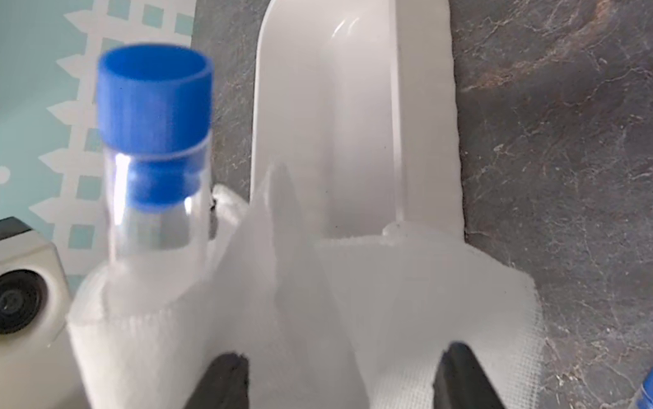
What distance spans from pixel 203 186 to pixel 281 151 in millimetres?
337

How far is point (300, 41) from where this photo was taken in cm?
43.9

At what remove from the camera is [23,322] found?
0.663 ft

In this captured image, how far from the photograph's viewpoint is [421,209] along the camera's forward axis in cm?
30.2

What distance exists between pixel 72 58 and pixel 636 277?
0.723 meters

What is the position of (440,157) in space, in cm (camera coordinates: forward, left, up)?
(32.1, -6.6, 2.8)

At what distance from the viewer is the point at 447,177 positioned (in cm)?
32.4

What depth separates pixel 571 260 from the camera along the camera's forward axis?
0.285 metres

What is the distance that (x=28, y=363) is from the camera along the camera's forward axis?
208 millimetres

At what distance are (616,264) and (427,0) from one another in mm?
170

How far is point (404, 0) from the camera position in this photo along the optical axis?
30.9 centimetres

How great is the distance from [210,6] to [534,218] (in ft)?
1.797

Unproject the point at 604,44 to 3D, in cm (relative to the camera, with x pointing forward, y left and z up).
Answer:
(27.0, -14.1, 7.6)

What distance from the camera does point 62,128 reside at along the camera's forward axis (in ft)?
2.454

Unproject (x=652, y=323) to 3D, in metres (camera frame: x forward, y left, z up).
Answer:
(0.255, -0.142, -0.046)

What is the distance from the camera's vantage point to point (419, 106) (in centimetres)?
30.9

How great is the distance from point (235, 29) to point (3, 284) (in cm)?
49.0
